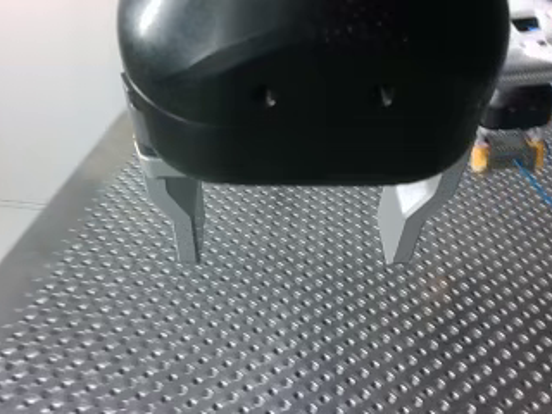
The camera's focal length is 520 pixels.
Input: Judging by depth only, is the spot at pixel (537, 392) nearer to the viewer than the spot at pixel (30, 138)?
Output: yes
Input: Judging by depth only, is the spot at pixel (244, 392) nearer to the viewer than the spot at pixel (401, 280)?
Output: yes
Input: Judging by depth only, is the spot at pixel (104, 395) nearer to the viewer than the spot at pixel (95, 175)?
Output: yes
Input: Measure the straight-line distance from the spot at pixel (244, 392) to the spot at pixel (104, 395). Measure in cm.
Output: 10.7 centimeters
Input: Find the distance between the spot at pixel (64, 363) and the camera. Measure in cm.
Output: 41.5 centimeters
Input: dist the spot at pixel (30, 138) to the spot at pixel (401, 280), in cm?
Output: 132.8 centimeters
